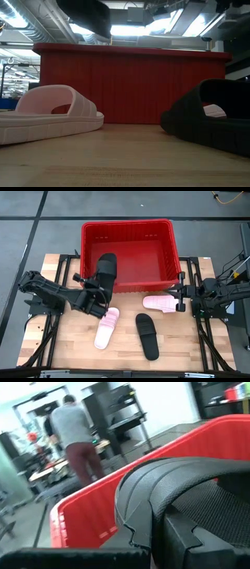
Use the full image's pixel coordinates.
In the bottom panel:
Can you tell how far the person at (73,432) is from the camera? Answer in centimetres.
267.7
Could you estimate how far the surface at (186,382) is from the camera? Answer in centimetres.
487.2
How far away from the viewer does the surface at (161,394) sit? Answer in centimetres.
480.5
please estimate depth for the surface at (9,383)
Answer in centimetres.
394.2
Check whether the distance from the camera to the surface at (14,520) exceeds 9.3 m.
no
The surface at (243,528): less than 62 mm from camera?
no
